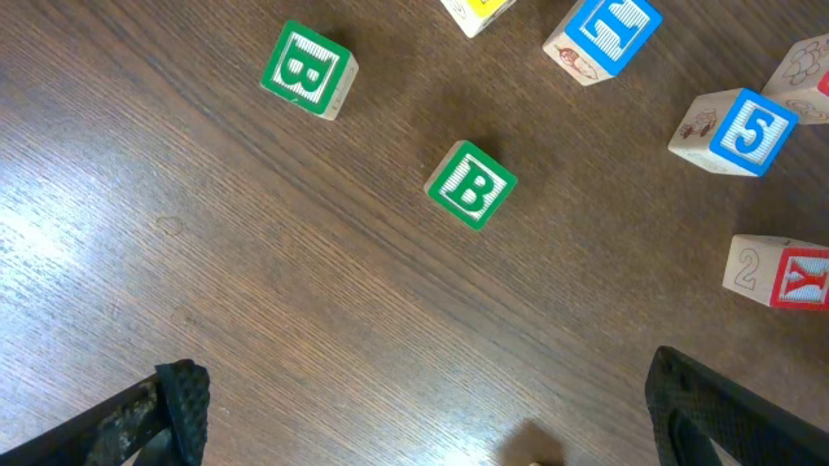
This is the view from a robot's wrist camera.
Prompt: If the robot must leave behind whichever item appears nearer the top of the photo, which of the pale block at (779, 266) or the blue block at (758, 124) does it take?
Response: The pale block.

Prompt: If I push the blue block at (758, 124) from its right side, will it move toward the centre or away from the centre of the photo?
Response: Toward the centre.

